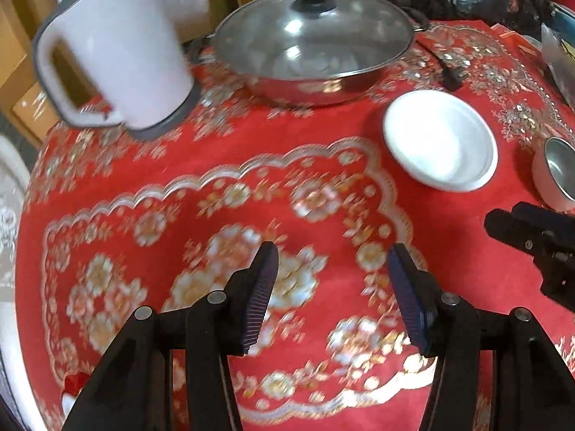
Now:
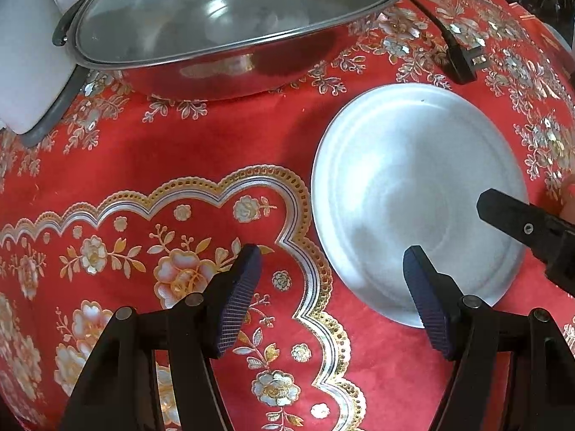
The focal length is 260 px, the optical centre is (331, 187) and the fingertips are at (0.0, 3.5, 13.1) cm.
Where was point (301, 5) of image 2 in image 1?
[351, 51]
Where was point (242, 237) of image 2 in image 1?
[347, 170]
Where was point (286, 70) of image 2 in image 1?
[355, 91]
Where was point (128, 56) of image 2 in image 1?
[251, 72]
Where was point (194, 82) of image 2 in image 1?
[304, 94]
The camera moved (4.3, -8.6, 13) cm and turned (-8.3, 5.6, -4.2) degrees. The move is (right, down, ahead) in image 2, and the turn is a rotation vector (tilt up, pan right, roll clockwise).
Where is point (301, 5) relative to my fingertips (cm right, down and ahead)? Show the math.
Match in image 1: (351, 51)
Lens distortion: too large to triangulate
Estimated depth ≈ 19.4 cm
Right of the camera ≈ -2.8 cm
Down from the camera ≈ -16.6 cm
From the fingertips = (right, down, depth) - fingertips = (-2.8, -16.6, 19.4) - (0.0, 3.5, 13.1) = (-2.8, -20.1, 6.3) cm
Is that point where the fingertips would close? no
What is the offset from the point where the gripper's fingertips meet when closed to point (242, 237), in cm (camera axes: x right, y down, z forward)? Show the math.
Match in image 1: (347, 170)
Lens distortion: small
Corrected for the turn = (347, 170) rotated by (8.3, -5.6, 4.2) degrees = (324, 132)
Shift in y = 132 - 237 = -105 px
Pixels from centre = 132 - 187 = -55 px
Depth = (focal length * move down - pixels from centre * move ahead) / shift = (260 * (-8.6) - (-55) * 13) / (-105) = (-2236 - (-715)) / (-105) = -1521 / (-105) = 14.5 cm
Right of the camera ≈ -5.2 cm
Down from the camera ≈ 2.9 cm
From the fingertips = (right, down, depth) - fingertips = (-5.2, 2.9, 14.5) - (0.0, 3.5, 13.1) = (-5.2, -0.6, 1.4) cm
Is that point where the fingertips would close? no
